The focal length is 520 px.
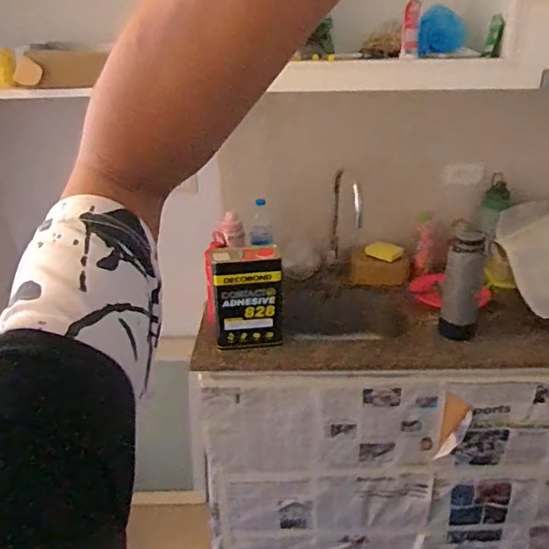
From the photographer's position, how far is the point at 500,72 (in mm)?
1261

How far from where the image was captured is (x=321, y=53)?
139.2 cm

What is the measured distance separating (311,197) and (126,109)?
138.6 cm

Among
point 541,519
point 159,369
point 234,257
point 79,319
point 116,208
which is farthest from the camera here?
point 159,369

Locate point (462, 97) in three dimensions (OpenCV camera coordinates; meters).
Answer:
(0.581, -0.549, 1.598)

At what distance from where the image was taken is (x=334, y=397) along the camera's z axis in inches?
52.20

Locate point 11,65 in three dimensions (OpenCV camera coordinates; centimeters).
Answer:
(-65.1, -51.6, 127.3)

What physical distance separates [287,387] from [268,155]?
709 millimetres

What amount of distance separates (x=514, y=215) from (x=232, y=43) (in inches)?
64.60

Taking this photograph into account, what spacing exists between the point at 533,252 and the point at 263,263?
2.492ft

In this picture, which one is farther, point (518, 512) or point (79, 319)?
point (518, 512)

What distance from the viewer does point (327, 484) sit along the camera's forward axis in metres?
1.44

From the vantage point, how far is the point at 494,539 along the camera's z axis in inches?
58.96

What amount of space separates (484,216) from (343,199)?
0.43 m

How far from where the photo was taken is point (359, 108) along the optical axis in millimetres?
1553

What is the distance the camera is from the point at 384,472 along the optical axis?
141.8 cm

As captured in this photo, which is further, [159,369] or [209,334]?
[159,369]

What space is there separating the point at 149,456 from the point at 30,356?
6.207ft

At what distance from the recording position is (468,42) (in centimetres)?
137.6

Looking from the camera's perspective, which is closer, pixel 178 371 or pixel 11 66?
pixel 11 66

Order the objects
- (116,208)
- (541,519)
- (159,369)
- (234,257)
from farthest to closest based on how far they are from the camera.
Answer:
(159,369), (541,519), (234,257), (116,208)

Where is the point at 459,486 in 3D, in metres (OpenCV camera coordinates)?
(0.514, 0.590, 1.433)

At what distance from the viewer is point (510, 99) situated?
5.242 ft
